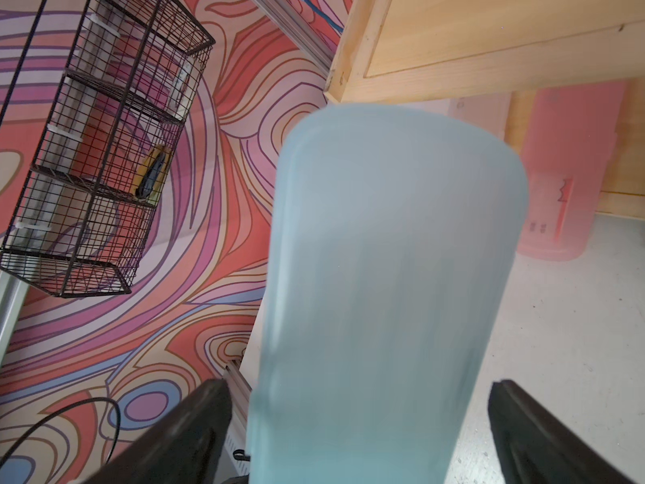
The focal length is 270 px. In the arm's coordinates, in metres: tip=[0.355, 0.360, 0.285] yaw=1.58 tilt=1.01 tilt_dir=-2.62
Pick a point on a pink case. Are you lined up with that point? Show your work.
Pink case: pixel (571, 132)
Where the gripper would land if it went straight down: (516, 368)
Offset right in the image ≈ 0.097 m
Offset up in the image ≈ 0.213 m
Image right, in the arm's axes = (cos(yaw), sin(yaw)) = (cos(1.58), sin(1.58)) = (-0.009, 1.000)
Image up, in the arm's axes = (-sin(yaw), cos(yaw)) = (-1.000, -0.009)
Move = offset right × image right + offset up × image up = 0.097 × (-0.009, 1.000) + 0.213 × (-1.000, -0.009) = (-0.214, 0.095) m
New position = tip + move = (0.355, 0.360) + (-0.214, 0.095) = (0.141, 0.455) m
Length of the move = √((-0.214)² + 0.095²) = 0.234 m
Lined up (within 0.02 m)? 0.234 ≥ 0.02, so no
